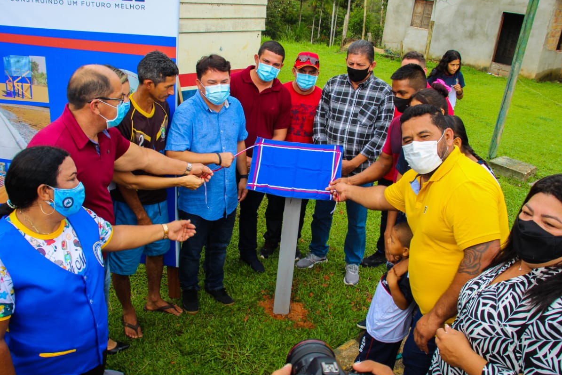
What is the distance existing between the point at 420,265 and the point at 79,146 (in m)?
2.04

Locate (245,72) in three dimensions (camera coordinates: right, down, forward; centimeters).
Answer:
(-33, -107, 400)

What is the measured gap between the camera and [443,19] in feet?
56.0

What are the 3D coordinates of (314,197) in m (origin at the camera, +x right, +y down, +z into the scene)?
(0.26, 0.08, 3.33)

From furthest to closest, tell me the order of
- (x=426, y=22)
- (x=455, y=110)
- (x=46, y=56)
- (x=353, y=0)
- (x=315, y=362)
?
(x=353, y=0) > (x=426, y=22) > (x=455, y=110) > (x=46, y=56) > (x=315, y=362)

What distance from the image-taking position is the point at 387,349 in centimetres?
272

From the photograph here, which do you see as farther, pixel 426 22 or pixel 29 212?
pixel 426 22

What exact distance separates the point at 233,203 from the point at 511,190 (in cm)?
503

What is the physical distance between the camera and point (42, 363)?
80.5 inches

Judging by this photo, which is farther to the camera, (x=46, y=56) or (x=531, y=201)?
(x=46, y=56)

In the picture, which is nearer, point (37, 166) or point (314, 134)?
point (37, 166)

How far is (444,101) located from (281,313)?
87.7 inches

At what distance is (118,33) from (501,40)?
61.2 feet

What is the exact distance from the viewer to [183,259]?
361 centimetres

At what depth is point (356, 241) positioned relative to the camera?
4251 mm

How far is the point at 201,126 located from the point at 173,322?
1.68 m

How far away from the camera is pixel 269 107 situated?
3.97 m

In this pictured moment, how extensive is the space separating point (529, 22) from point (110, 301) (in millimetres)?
7493

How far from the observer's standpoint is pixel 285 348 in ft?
11.3

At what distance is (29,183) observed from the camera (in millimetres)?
1874

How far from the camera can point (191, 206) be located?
3.42 meters

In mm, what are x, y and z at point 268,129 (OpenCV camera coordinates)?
(-116, -551, 4068)

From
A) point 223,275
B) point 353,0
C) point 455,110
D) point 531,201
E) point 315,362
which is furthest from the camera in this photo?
point 353,0
